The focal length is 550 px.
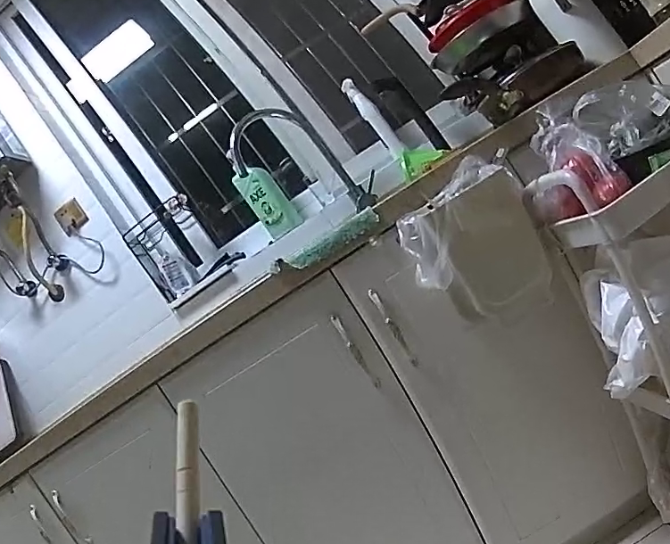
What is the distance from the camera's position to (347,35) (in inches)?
62.90

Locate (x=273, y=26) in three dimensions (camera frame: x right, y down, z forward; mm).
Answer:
(-144, -778, 1604)

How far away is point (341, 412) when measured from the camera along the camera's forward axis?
3.050ft

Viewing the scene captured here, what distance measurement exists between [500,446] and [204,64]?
4.563 feet

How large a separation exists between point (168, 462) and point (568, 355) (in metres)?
0.757

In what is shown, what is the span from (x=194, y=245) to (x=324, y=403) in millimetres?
856

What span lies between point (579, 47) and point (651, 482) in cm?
83.8

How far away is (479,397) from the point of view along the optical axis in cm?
90.6

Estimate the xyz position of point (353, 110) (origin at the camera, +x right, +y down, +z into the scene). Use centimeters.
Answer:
(7.4, -47.9, 158.4)

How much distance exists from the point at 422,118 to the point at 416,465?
0.842m

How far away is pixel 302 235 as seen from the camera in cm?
148.5

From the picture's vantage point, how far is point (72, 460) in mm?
950

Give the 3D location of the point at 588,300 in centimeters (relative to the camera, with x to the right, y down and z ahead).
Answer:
(39.7, 2.2, 79.2)

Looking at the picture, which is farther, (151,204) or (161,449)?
(151,204)

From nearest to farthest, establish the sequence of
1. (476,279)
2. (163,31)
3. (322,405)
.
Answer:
(476,279) < (322,405) < (163,31)

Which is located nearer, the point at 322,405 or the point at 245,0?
the point at 322,405

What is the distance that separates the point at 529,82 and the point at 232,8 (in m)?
1.051

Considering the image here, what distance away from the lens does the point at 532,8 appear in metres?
1.108

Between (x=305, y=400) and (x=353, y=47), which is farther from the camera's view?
(x=353, y=47)

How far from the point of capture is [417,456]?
36.42 inches

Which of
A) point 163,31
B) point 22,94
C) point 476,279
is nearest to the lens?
point 476,279

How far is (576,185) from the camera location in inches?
26.50

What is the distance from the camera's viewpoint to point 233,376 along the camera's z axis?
0.937 m
